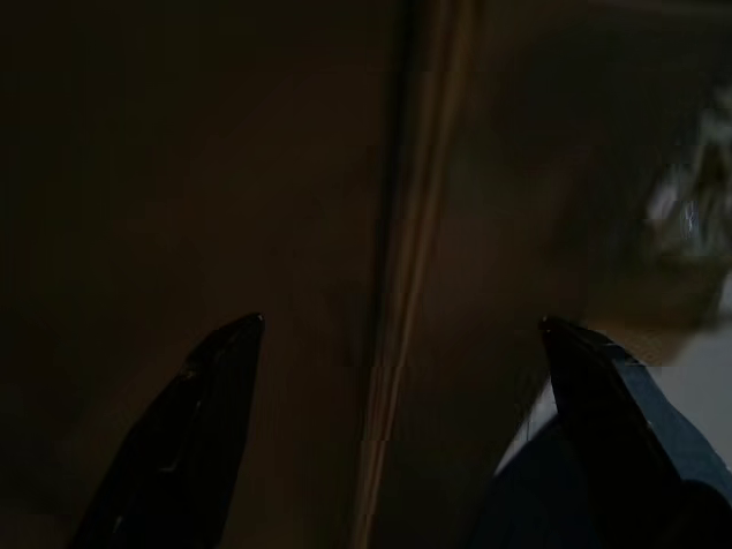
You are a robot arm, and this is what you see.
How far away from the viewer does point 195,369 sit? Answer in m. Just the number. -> 0.077
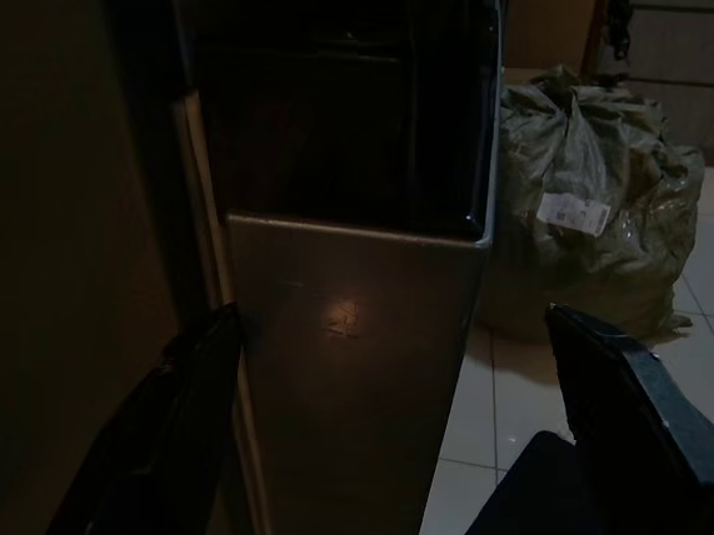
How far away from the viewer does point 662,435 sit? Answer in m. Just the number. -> 0.066
